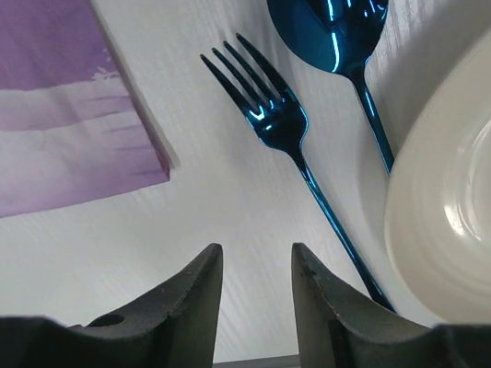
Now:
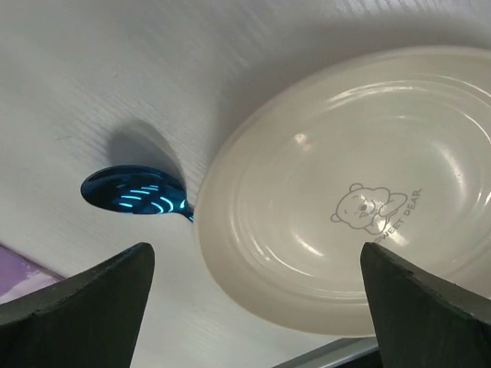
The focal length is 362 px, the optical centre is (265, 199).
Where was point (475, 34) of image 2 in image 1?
out of view
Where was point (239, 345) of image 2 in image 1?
[280, 310]
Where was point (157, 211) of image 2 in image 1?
moved
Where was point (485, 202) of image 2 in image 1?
out of view
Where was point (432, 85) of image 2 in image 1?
out of view
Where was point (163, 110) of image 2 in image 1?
out of view
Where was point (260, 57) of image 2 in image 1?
out of view
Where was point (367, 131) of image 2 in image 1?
out of view
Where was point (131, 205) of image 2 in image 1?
moved
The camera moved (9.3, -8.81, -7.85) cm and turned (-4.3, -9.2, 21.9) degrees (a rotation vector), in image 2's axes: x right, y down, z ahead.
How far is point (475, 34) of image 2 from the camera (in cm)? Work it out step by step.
Same point in image 1: out of view, so can't triangulate
Depth by eye ≈ 15.1 cm
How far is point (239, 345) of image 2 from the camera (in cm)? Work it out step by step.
Same point in image 1: (280, 310)
Lens distortion: small
With the camera's turn undone = (280, 310) rotated by (4.3, 9.2, -21.9) degrees = (373, 259)
Parallax in x = 373 − 239 = 134 px
Pixels from centre = 373 − 265 = 108 px
Depth = (focal length × move right − pixels from centre × move ahead) ÷ parallax = (362 × 9.3 − 108 × (-7.85)) ÷ 134 = (3366.6 − (-847.8)) ÷ 134 = 4214.4 ÷ 134 = 31.5 cm
